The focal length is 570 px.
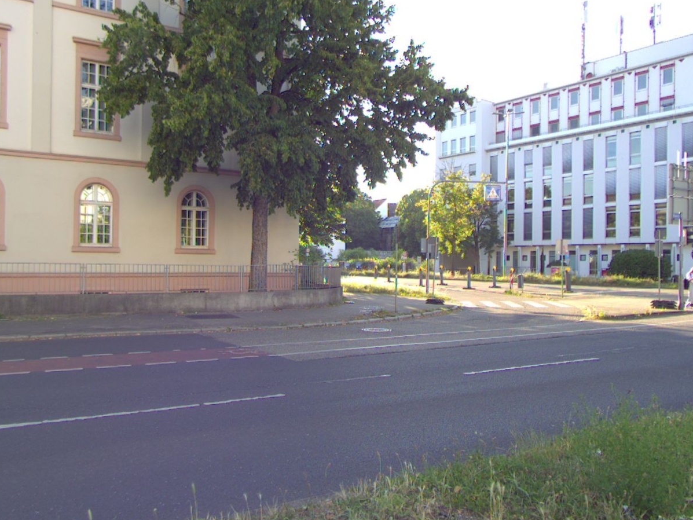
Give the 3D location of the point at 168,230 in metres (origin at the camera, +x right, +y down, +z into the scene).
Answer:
(-6.53, -1.05, 20.38)

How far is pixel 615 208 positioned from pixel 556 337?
55596mm

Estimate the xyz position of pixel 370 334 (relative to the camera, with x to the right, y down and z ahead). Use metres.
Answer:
(0.50, 1.61, 12.81)

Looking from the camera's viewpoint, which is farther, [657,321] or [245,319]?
[657,321]

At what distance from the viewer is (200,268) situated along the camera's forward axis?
20956 mm

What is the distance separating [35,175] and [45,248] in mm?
2312

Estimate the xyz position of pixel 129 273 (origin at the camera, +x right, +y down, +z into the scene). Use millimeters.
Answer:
(-7667, 470, 19557)

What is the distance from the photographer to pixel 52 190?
59.7 feet

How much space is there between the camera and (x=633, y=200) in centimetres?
6093

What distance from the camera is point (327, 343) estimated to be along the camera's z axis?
35.3 feet

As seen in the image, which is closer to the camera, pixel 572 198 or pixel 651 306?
pixel 651 306

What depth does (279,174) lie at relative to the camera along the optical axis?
1677 cm

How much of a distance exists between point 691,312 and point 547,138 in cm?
5237

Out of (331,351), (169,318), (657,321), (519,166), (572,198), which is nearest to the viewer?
(331,351)

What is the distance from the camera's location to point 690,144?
56.7 m

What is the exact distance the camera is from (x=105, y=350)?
377 inches

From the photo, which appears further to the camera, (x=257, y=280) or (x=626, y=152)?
(x=626, y=152)

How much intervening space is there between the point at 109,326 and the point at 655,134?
60.4 m

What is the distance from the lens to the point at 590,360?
9227mm

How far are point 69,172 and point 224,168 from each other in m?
5.58

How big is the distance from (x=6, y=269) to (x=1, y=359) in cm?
1054

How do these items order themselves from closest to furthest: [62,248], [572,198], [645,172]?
[62,248], [645,172], [572,198]

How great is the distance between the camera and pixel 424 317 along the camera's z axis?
1779 centimetres
